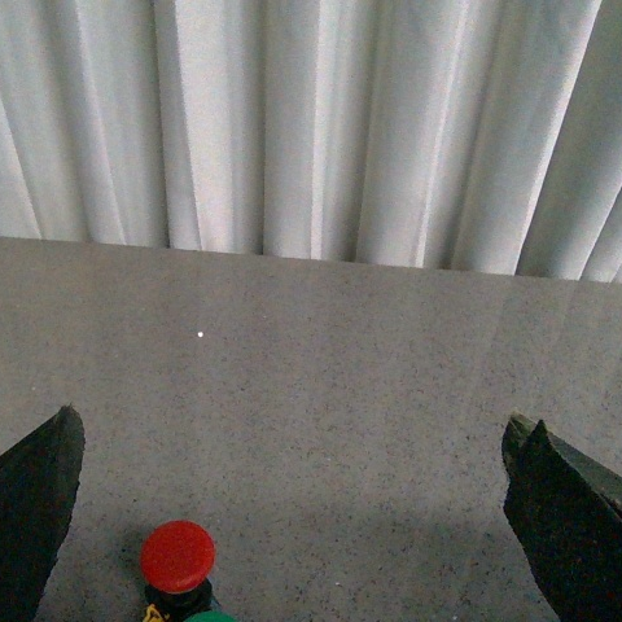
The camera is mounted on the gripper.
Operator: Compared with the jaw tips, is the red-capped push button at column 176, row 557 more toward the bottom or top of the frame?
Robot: Bottom.
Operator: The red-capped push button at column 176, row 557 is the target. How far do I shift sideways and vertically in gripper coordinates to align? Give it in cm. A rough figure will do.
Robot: Left by 4 centimetres / down by 17 centimetres.
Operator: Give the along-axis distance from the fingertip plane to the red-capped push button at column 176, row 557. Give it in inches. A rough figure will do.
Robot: 3 inches.
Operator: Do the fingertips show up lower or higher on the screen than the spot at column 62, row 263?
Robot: Lower.
